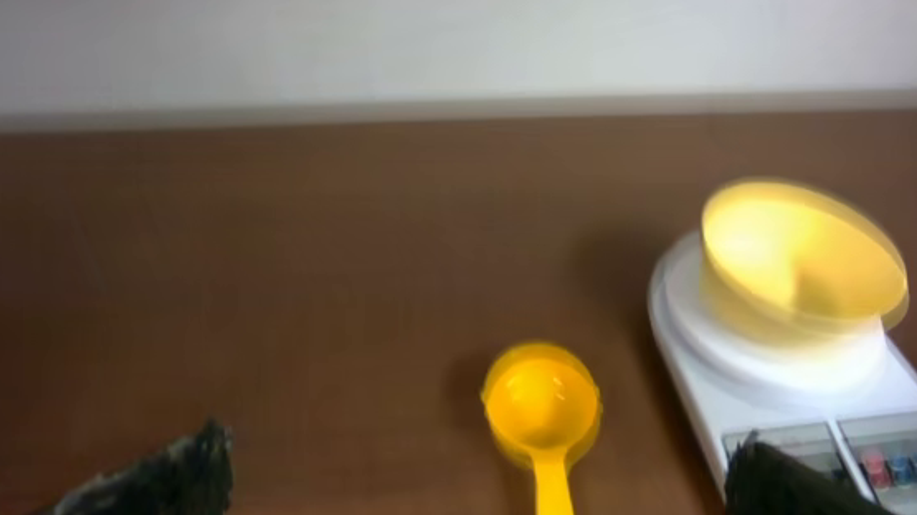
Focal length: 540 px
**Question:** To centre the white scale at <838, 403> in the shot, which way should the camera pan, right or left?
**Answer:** right

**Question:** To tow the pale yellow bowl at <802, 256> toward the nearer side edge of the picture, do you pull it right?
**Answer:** yes

